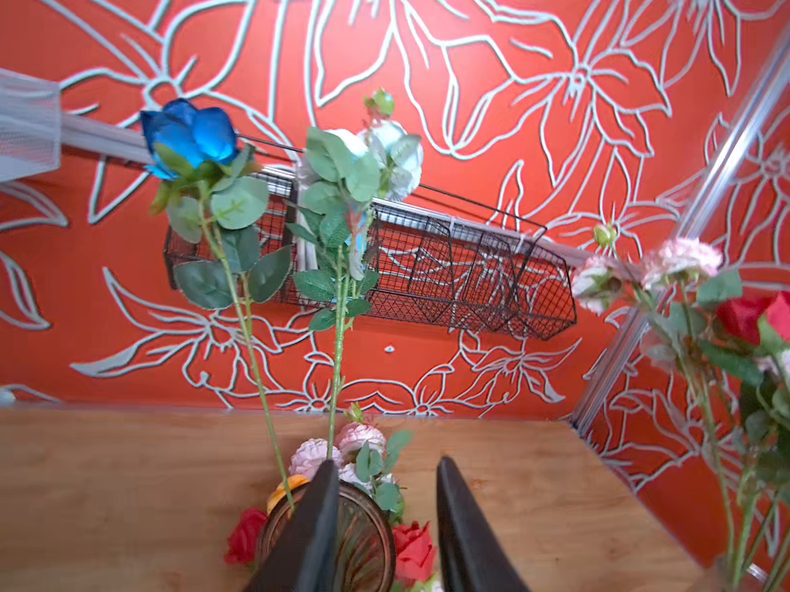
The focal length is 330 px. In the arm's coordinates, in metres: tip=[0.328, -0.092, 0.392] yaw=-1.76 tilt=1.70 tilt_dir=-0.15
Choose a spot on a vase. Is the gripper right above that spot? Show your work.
Vase: pixel (365, 534)
Going straight down, the gripper lands: below the picture
Gap right in the picture ≈ 0.034 m
Gap up in the picture ≈ 0.119 m
Picture right, in the arm's axes = (cos(yaw), sin(yaw)) = (cos(-1.76), sin(-1.76)) = (-0.188, -0.982)
Picture up, in the arm's axes = (-sin(yaw), cos(yaw)) = (0.982, -0.188)
Move = gap right * picture right + gap up * picture up = 0.034 * (-0.188, -0.982) + 0.119 * (0.982, -0.188) = (0.110, -0.056) m
New position = tip + move = (0.328, -0.092) + (0.110, -0.056) = (0.438, -0.148) m
Distance to move = sqrt(0.110^2 + (-0.056)^2) = 0.123 m
Lined up (within 0.02 m)? 0.123 >= 0.02, so no
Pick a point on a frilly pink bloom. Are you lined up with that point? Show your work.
Frilly pink bloom: pixel (355, 433)
Going straight down, the gripper lands: below the picture
Gap right in the picture ≈ 0.034 m
Gap up in the picture ≈ 0.338 m
Picture right, in the arm's axes = (cos(yaw), sin(yaw)) = (cos(-1.76), sin(-1.76)) = (-0.188, -0.982)
Picture up, in the arm's axes = (-sin(yaw), cos(yaw)) = (0.982, -0.188)
Move = gap right * picture right + gap up * picture up = 0.034 * (-0.188, -0.982) + 0.338 * (0.982, -0.188) = (0.326, -0.097) m
New position = tip + move = (0.328, -0.092) + (0.326, -0.097) = (0.654, -0.189) m
Distance to move = sqrt(0.326^2 + (-0.097)^2) = 0.340 m
Lined up (within 0.02 m)? 0.340 >= 0.02, so no
